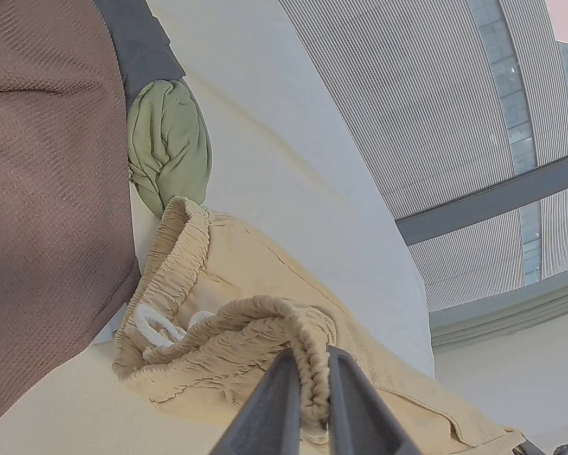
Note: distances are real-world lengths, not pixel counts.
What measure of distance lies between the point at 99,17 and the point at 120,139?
10.0 cm

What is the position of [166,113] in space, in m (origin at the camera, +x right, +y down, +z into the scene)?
(-0.103, -0.097, 0.223)

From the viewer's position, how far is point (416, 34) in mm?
891

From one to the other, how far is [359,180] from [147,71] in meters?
0.793

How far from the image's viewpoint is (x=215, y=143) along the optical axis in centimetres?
33.1

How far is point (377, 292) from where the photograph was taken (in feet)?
2.293

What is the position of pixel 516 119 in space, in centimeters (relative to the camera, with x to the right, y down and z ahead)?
(107.9, -48.9, 99.3)

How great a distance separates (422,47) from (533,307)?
1.733 meters

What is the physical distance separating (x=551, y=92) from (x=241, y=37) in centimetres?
138.5

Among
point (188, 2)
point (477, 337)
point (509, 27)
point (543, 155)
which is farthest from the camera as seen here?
point (477, 337)

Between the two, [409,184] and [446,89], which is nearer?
[446,89]

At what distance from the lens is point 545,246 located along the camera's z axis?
4.260 ft

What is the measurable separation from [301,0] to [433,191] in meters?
1.115

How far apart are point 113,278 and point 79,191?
0.061m

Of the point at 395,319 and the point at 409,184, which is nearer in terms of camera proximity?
the point at 395,319

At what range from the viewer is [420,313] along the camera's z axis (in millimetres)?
1177

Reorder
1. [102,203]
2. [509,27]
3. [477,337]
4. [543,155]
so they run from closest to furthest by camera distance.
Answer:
[102,203] < [509,27] < [543,155] < [477,337]

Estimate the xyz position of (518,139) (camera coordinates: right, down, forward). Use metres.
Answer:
(1.132, -0.412, 1.047)

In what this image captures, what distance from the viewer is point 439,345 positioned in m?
1.803

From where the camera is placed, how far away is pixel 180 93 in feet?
0.796

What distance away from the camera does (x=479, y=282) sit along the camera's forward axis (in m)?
1.561

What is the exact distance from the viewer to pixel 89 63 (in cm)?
15.3

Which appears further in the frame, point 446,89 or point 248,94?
point 446,89
